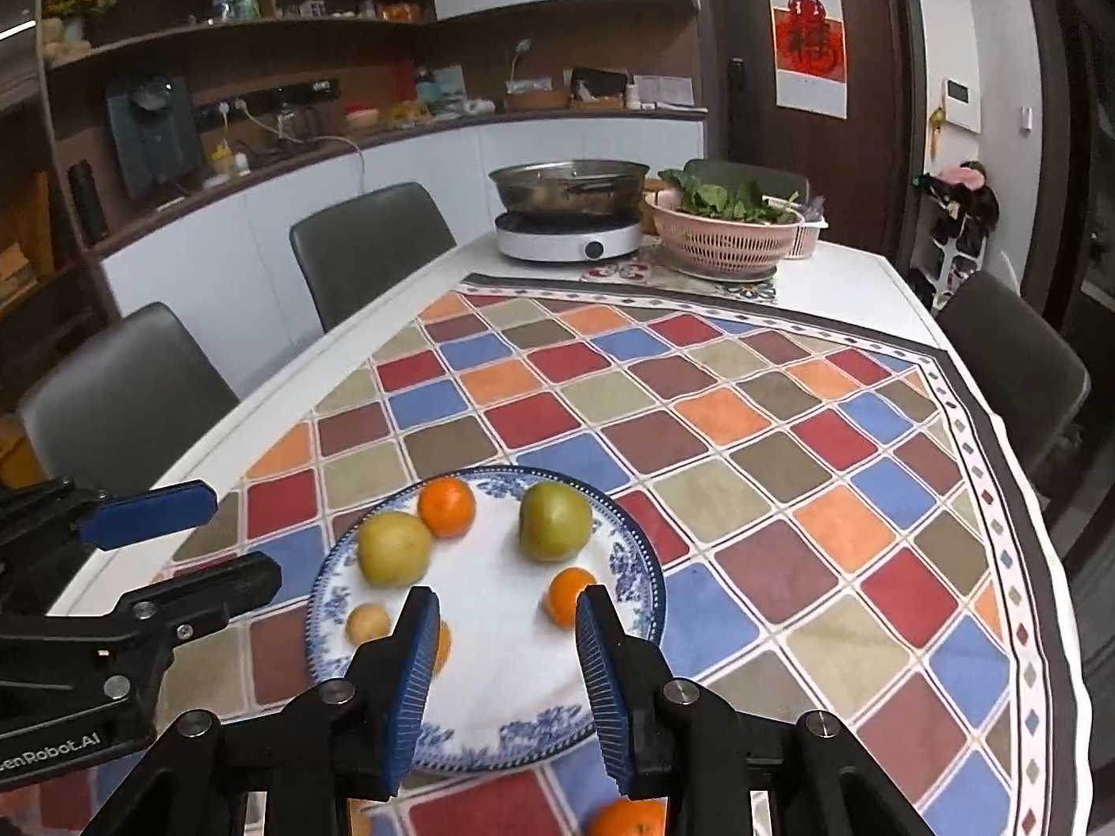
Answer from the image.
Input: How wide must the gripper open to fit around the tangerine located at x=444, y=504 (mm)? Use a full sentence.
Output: In reality, the tangerine located at x=444, y=504 is 38 millimetres wide.
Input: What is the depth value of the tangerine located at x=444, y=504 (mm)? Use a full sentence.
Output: In this image, the depth of the tangerine located at x=444, y=504 is roughly 312 millimetres.
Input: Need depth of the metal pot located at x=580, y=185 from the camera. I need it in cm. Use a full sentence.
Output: From the lens, the metal pot located at x=580, y=185 is about 59.2 centimetres away.
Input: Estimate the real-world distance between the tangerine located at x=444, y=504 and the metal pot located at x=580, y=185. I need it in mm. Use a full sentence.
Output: A straight line from the tangerine located at x=444, y=504 to the metal pot located at x=580, y=185 would be 521 millimetres long.
